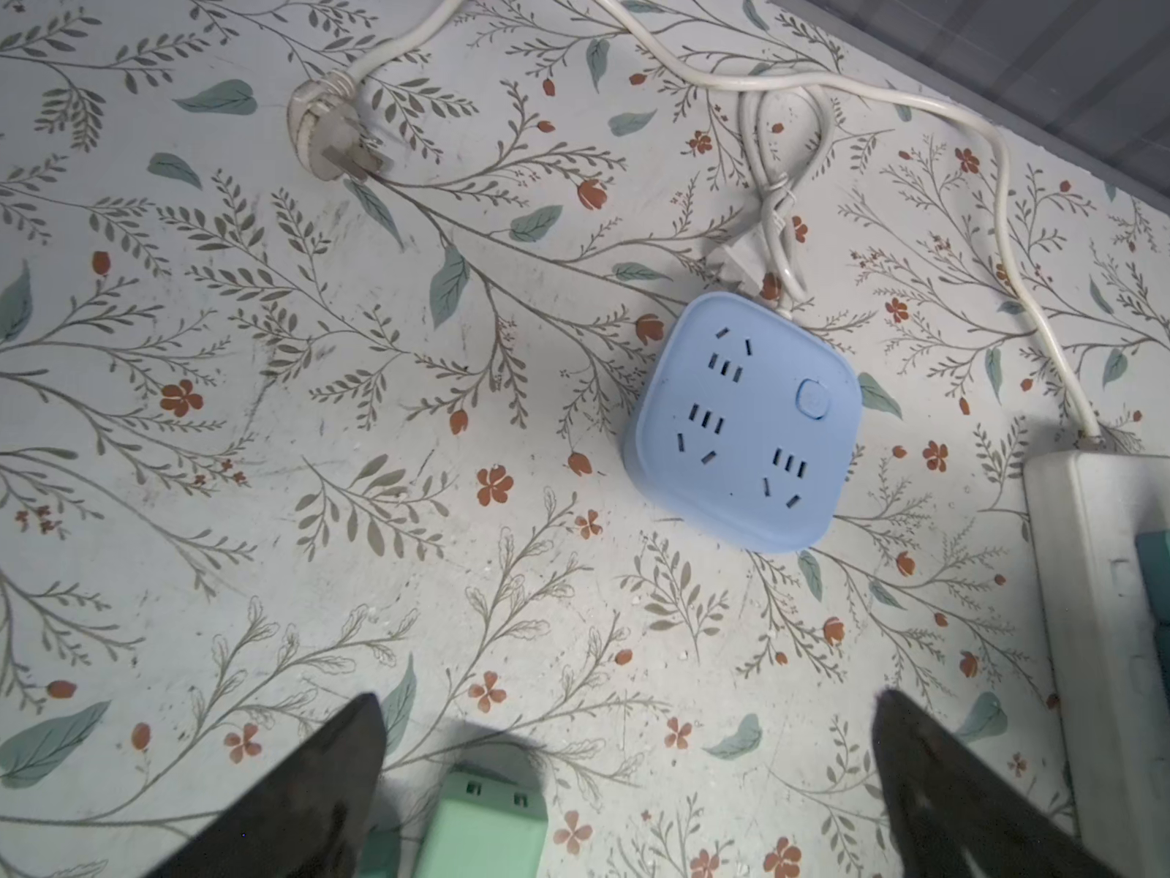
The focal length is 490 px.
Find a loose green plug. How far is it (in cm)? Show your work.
Pixel: (482, 829)
Edge pixels: (429, 820), (543, 843)
Apparent size = √((543 − 429)² + (843 − 820)²) = 116 px
Real size ≈ 4.0 cm
Depth = focal length × real size / apparent size = 490 × 4.0 / 116 = 16.9 cm
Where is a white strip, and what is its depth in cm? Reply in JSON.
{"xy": [1095, 608], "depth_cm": 24.0}
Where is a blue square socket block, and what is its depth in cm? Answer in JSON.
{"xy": [746, 421], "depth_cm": 21.9}
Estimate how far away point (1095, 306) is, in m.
0.32
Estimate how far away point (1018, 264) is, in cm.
31.5
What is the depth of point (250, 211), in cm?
22.1
